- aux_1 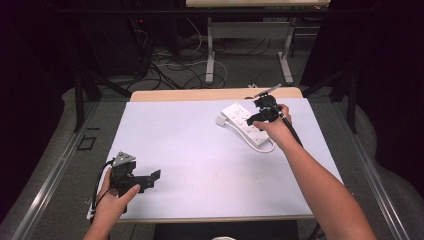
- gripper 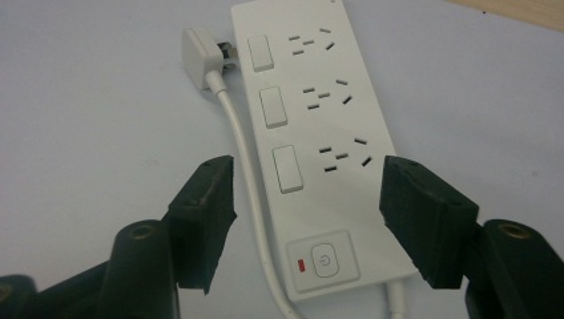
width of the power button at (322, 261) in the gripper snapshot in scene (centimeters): 1.2
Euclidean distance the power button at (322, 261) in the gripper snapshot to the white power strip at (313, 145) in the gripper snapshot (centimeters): 7.0
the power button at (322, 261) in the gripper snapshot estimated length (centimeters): 1.7
